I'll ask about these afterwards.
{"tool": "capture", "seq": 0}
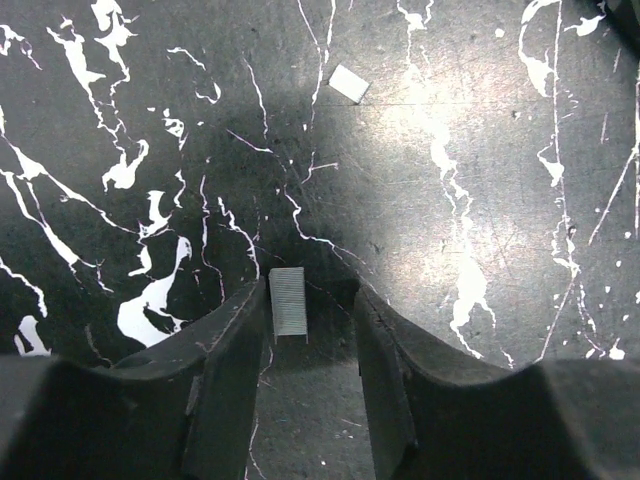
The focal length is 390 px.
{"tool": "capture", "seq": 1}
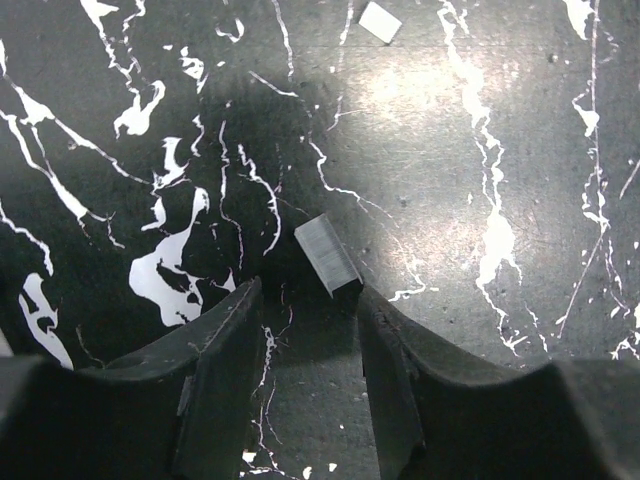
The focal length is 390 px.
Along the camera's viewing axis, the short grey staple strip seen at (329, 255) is 14.7 centimetres out.
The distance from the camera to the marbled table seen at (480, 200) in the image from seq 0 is 14.2 centimetres.
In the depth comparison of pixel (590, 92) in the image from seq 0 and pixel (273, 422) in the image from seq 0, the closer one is pixel (590, 92) in the image from seq 0.
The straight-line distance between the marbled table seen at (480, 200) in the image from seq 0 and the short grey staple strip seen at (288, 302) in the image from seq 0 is 8.1 centimetres.
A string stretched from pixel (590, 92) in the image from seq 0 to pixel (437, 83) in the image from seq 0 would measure 5.2 centimetres.
